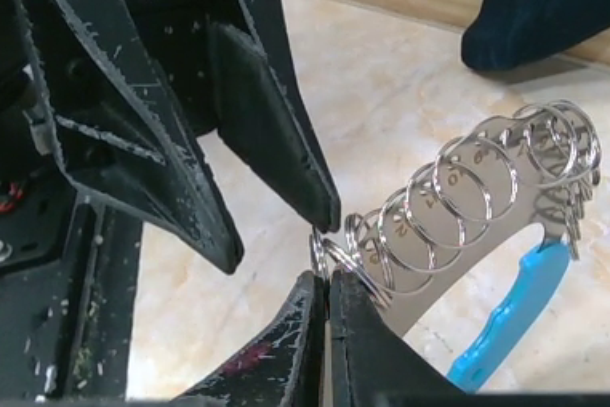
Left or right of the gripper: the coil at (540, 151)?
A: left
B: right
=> B
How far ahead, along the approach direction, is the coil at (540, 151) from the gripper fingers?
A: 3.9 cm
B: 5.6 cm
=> A
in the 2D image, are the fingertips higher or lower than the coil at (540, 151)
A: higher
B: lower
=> B
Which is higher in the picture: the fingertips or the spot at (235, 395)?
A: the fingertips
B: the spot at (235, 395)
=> A
